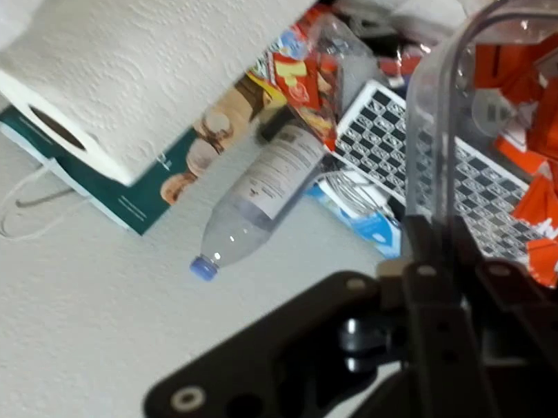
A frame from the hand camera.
Roughly how much farther back than point (499, 357) is point (294, 136)? 55.3 cm
Check whether the paper towel roll at pixel (171, 43) lies at a greater depth than the shopping bag at pixel (171, 167). Answer yes or no. no
Compare point (429, 337) with point (340, 290): which one is closer to the camera? point (429, 337)
